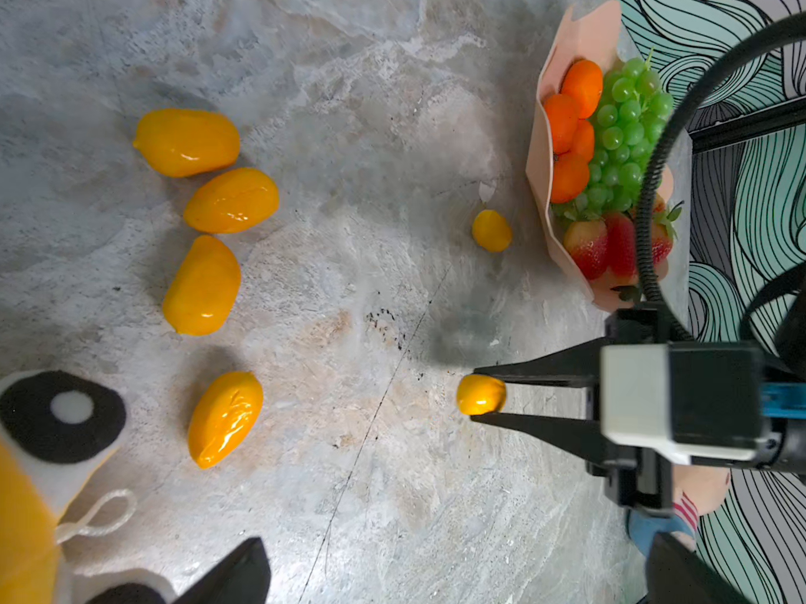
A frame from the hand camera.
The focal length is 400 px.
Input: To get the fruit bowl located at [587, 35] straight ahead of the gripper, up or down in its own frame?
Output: up
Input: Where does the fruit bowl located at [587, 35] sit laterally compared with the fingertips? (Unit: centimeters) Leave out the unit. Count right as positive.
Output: 11.3
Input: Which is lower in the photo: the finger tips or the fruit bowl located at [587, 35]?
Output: The finger tips.
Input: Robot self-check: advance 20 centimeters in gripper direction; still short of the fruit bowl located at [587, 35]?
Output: Yes.
